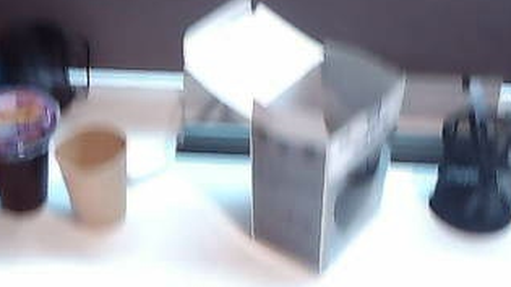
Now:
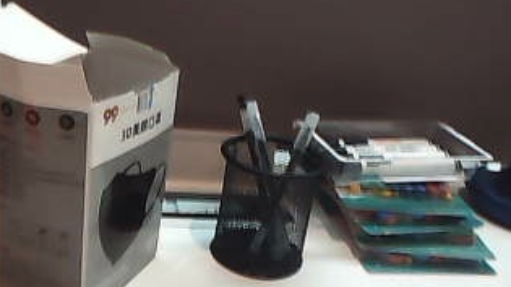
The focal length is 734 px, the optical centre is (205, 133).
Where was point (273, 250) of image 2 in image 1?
[486, 214]
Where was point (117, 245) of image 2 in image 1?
[348, 214]
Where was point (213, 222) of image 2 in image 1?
[433, 172]
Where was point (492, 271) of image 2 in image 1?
out of view
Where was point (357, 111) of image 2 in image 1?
out of view
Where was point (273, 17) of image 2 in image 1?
out of view
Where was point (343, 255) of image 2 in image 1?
out of view
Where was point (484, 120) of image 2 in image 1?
out of view
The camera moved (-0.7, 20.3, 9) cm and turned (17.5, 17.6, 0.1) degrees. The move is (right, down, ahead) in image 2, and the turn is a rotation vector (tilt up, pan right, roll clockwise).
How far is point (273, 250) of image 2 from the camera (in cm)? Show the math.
In image 1: (486, 214)
Lens distortion: small
Corrected for the turn = (486, 214) rotated by (-17.5, -17.6, -0.1) degrees = (259, 444)
Disparity in y = 444 − 250 = 194 px
Pixels from centre = 444 − 133 = 311 px
Depth = (focal length × move down − pixels from centre × move ahead) ÷ disparity = (734 × 20.3 − 311 × 9) ÷ 194 = (14900.2 − 2799) ÷ 194 = 12101.2 ÷ 194 = 62.4 cm
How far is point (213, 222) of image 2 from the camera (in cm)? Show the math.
In image 1: (433, 172)
Lens distortion: small
Corrected for the turn = (433, 172) rotated by (-17.5, -17.6, -0.1) degrees = (206, 402)
Disparity in y = 402 − 222 = 180 px
Pixels from centre = 402 − 133 = 269 px
Depth = (focal length × move down − pixels from centre × move ahead) ÷ disparity = (734 × 20.3 − 269 × 9) ÷ 180 = (14900.2 − 2421) ÷ 180 = 12479.2 ÷ 180 = 69.3 cm
